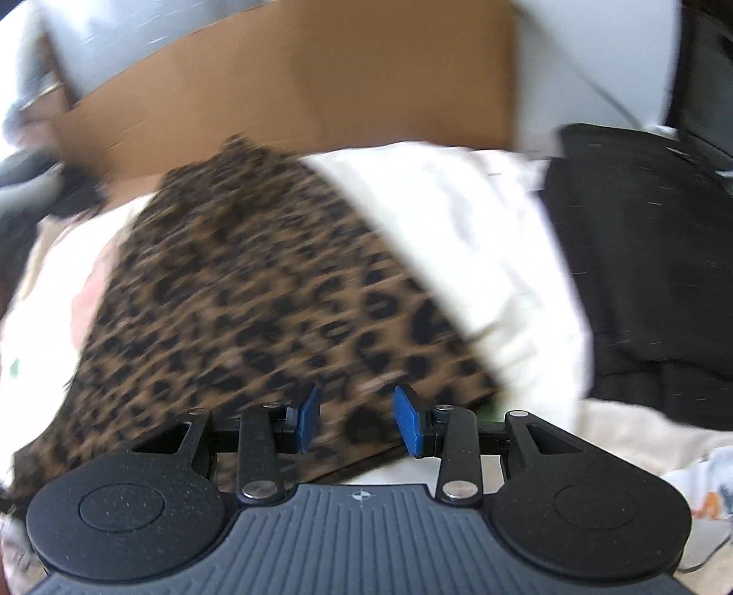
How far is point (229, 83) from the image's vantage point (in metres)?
0.36

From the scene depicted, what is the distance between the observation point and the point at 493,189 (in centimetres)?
26.9

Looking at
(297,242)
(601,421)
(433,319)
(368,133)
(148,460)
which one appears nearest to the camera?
(148,460)

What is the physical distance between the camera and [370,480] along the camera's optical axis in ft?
0.56

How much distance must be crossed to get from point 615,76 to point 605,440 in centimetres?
35.0

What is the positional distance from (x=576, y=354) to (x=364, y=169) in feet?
0.84

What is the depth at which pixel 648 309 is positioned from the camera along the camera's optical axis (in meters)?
0.15

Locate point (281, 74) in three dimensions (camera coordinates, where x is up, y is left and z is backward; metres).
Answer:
(0.294, 0.108, -0.335)

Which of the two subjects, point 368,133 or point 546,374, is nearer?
point 546,374

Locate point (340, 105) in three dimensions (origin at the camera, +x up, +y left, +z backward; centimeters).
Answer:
(25.3, 3.5, -35.9)

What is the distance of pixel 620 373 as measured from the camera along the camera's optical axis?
0.513 ft

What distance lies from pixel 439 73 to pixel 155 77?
414mm

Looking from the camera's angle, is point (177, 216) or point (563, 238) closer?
point (563, 238)

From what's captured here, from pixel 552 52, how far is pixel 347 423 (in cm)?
37.9

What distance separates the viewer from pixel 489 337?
0.20 metres

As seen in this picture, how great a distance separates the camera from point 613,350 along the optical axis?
6.33 inches

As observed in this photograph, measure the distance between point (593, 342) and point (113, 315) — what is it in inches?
15.85

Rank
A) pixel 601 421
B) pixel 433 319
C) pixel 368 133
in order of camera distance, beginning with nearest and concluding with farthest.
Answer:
1. pixel 601 421
2. pixel 433 319
3. pixel 368 133

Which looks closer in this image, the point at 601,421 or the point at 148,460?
the point at 148,460

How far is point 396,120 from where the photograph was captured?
0.36 m

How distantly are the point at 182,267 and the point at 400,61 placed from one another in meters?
0.31

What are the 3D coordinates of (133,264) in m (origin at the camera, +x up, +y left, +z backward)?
(0.055, 0.259, -0.310)

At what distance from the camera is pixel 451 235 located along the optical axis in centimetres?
25.0
